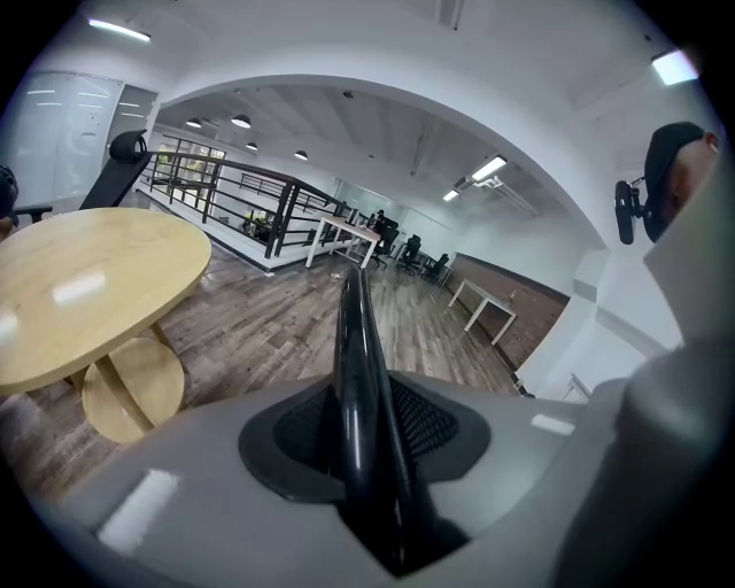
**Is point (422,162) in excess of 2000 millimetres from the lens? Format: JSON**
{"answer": true}

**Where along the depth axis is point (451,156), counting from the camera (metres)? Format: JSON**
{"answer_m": 3.518}

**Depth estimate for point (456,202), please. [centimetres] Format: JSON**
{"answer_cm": 531.9}

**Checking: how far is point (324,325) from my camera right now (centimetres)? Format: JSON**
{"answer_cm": 139.0}

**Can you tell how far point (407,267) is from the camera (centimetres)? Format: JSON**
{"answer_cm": 548.4}

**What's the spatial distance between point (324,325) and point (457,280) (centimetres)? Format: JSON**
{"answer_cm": 522.9}

